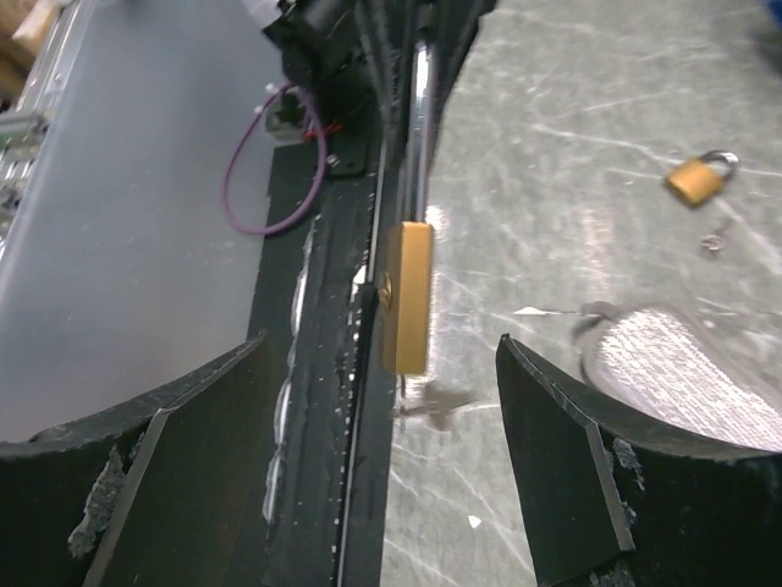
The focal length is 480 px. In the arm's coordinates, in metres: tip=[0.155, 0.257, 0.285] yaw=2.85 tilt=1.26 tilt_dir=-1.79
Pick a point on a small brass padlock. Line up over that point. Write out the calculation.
Small brass padlock: pixel (693, 180)
Going straight down, the gripper lands at: (382, 350)
Offset right in the picture: about 0.200 m
Offset up in the picture: about 0.202 m
Picture right, in the arm's axes = (cos(yaw), sin(yaw)) = (cos(2.85), sin(2.85)) = (-0.958, 0.287)
Picture up, in the arm's axes = (-sin(yaw), cos(yaw)) = (-0.287, -0.958)
Move = offset right * picture right + offset up * picture up = 0.200 * (-0.958, 0.287) + 0.202 * (-0.287, -0.958) = (-0.250, -0.136) m
Goal = tip + move = (0.155, 0.257) + (-0.250, -0.136) = (-0.095, 0.121) m
Length of the move = sqrt((-0.250)^2 + (-0.136)^2) = 0.285 m
Lined up before moving (within 0.02 m)? 0.285 >= 0.02, so no
